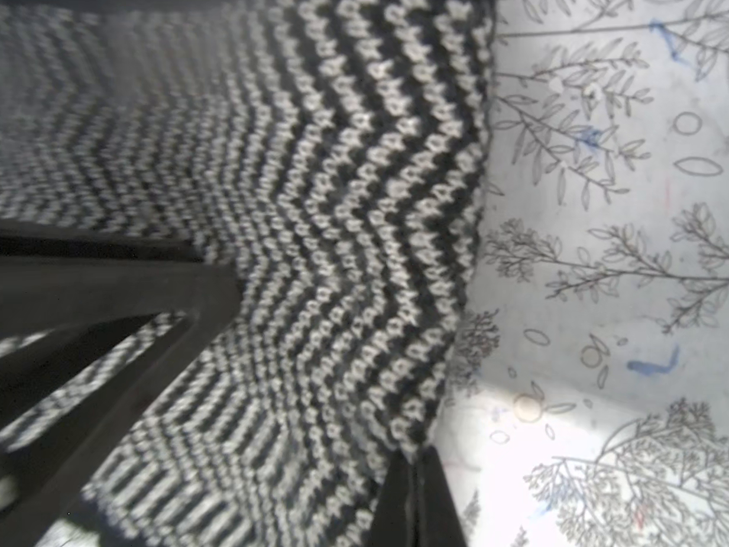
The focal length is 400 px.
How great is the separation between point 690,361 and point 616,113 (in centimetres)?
7.0

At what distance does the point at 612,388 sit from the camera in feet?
0.378

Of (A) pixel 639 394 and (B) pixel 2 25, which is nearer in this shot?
(A) pixel 639 394

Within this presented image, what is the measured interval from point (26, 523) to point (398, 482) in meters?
0.084

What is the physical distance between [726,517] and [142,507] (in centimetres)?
21.0

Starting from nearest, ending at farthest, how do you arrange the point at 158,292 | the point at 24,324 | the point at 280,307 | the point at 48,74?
the point at 24,324
the point at 158,292
the point at 280,307
the point at 48,74

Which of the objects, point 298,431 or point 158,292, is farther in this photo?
point 298,431

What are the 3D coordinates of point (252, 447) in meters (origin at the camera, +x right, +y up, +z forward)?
(-0.041, -0.060, 0.162)

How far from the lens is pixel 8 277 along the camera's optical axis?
9.5cm

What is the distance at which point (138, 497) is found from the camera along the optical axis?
7.22 inches

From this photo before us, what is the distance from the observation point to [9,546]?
0.101 m

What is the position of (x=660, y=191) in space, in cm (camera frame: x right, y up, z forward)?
(8.3, 2.2, 10.1)

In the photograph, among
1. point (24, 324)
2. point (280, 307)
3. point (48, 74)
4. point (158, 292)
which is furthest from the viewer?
point (48, 74)

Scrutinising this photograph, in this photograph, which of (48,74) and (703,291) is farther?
(48,74)

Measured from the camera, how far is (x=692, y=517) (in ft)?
0.369

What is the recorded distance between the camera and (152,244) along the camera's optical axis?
0.129 metres

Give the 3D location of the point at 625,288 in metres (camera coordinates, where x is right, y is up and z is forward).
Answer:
(0.077, -0.004, 0.109)

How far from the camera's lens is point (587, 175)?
10.7 cm

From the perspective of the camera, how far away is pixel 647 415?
113mm

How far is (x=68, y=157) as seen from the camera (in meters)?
0.173

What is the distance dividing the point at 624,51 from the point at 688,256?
56mm

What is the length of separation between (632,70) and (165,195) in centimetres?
15.7

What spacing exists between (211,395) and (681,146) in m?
0.177
